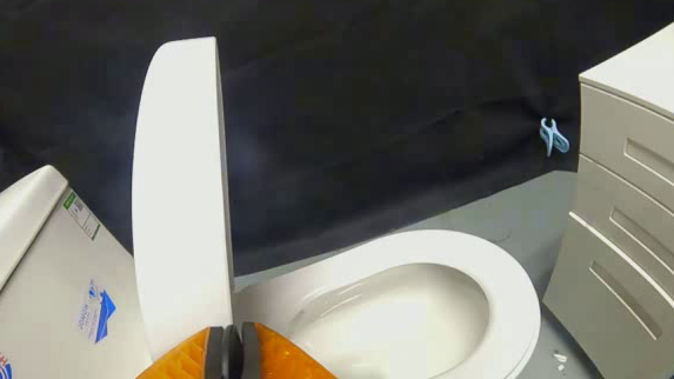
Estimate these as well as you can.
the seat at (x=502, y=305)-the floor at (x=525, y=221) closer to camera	the seat
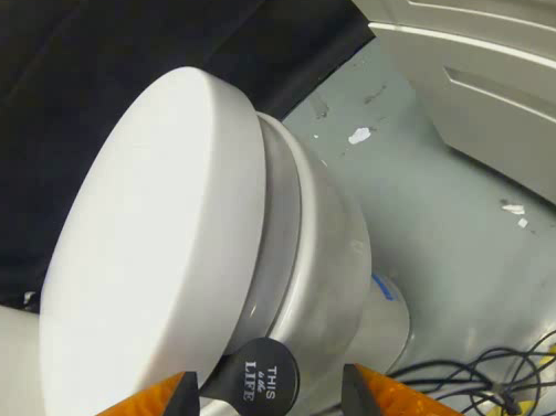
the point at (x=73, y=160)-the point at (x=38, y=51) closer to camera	the point at (x=38, y=51)
